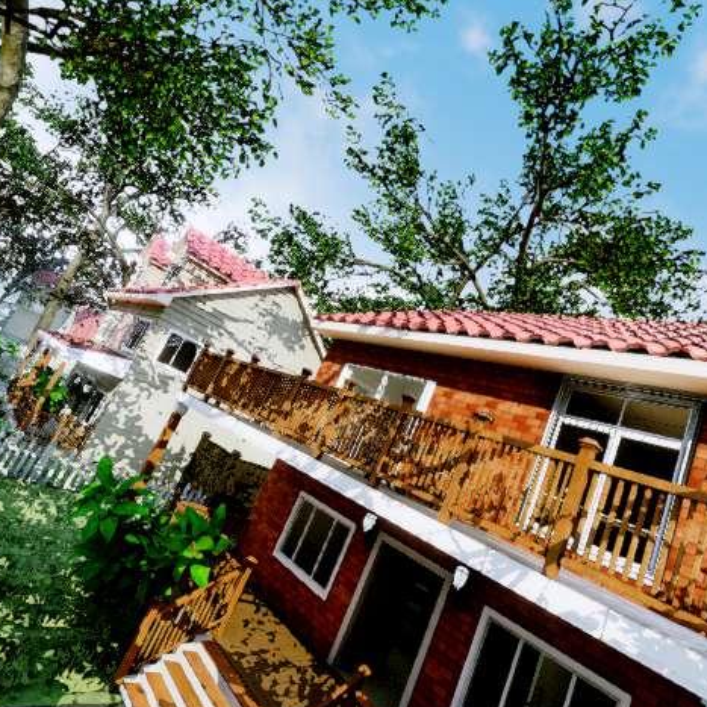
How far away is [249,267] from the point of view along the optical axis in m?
20.9

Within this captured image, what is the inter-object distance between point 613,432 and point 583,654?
9.16ft

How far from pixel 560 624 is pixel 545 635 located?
0.25 m

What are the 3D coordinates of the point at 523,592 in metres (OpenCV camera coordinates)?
(1.29, 1.81, 3.64)

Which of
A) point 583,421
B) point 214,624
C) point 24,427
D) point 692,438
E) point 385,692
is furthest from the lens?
point 24,427

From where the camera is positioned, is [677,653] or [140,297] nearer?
[677,653]

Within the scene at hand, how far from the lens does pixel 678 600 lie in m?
5.27

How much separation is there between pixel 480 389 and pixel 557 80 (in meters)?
9.54

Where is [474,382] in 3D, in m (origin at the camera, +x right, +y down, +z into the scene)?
(2.23, 0.51, 8.71)

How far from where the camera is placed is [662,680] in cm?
510

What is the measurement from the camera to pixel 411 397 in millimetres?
5465

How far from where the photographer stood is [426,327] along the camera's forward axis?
962 cm

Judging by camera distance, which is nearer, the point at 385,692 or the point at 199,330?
the point at 385,692

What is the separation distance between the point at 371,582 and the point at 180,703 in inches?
129

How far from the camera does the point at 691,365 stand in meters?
5.62

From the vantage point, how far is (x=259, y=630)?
27.7 ft

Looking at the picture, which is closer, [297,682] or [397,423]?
[397,423]

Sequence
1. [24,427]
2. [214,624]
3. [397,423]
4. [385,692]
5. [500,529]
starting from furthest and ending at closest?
[24,427] → [385,692] → [214,624] → [397,423] → [500,529]

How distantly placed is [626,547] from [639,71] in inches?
465

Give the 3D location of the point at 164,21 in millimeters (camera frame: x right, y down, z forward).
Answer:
(-2929, -5187, 7636)

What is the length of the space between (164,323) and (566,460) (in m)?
16.6

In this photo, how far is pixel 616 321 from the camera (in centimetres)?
1010

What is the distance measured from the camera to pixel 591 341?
706 centimetres
